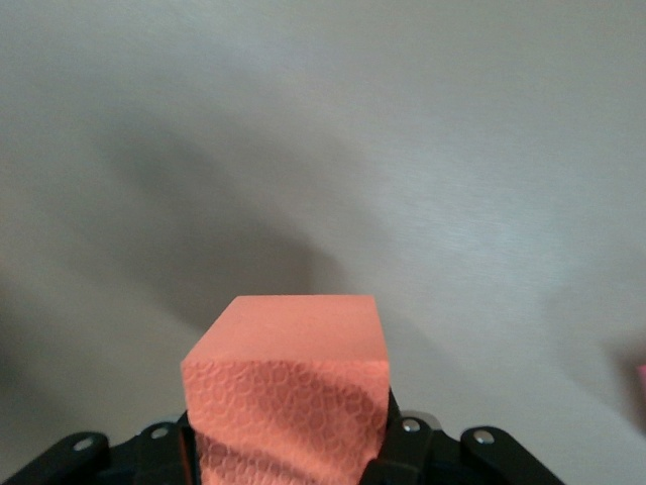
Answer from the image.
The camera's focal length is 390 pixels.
**Tell me which of the point at (192, 302) and the point at (99, 443) is more distant from the lens.**
the point at (192, 302)

**In terms of distance to the camera, which is greater: the point at (573, 328) or the point at (277, 434)?**
the point at (573, 328)

**Depth to the point at (259, 368), please.**
10.5 cm

**Find the depth of the point at (514, 109).**
20.7 cm

**Calculate the distance from the point at (277, 434) to the point at (573, 328).**
19.8 cm

